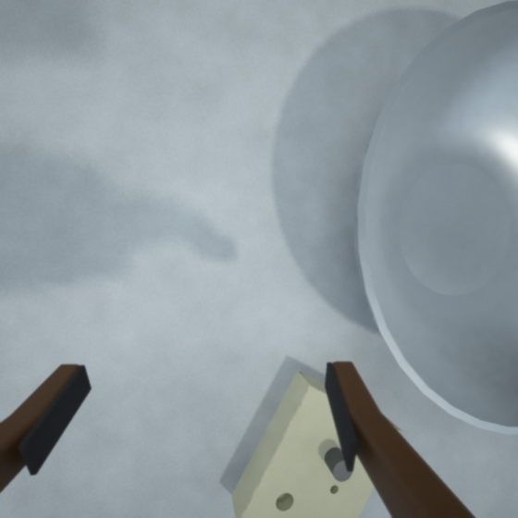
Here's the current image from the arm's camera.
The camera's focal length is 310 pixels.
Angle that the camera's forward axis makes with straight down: 13 deg
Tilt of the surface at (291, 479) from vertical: 90 deg
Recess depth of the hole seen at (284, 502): 0.2 in
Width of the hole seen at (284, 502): 0.3 in
